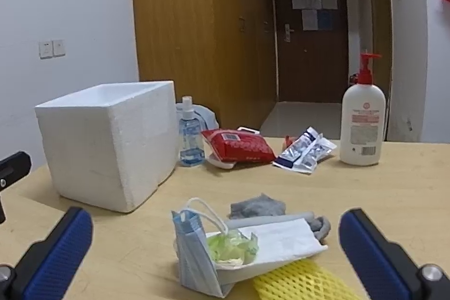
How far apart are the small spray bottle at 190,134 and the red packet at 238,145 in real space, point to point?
About 9.4 cm
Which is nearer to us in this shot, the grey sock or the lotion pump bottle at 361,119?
The grey sock
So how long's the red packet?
About 10.8 cm
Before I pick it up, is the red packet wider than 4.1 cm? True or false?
True
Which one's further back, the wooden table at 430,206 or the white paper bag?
The wooden table
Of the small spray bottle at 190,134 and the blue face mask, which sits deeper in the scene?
The small spray bottle
